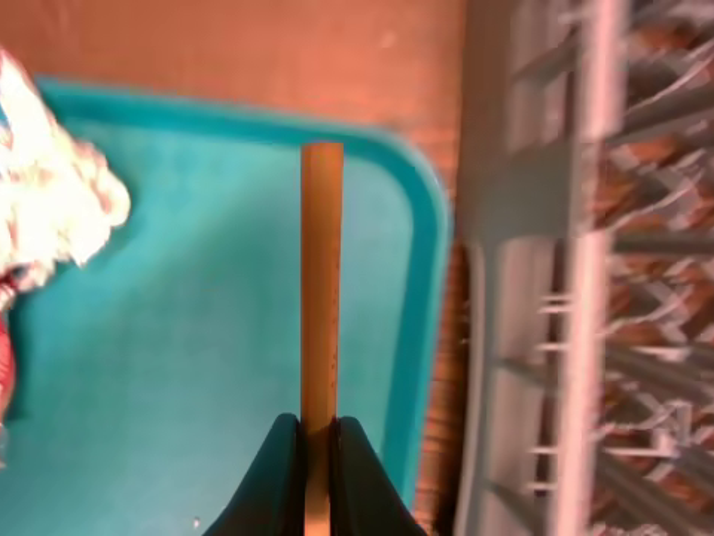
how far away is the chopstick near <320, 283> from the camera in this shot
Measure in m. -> Roughly 0.086 m from the viewpoint.
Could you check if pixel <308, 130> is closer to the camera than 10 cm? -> no
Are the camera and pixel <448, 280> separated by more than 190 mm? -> yes
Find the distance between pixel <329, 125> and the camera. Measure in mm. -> Around 232 mm.
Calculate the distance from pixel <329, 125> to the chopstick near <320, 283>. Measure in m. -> The distance is about 0.162 m.
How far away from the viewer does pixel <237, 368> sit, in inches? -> It's 9.6 in away.
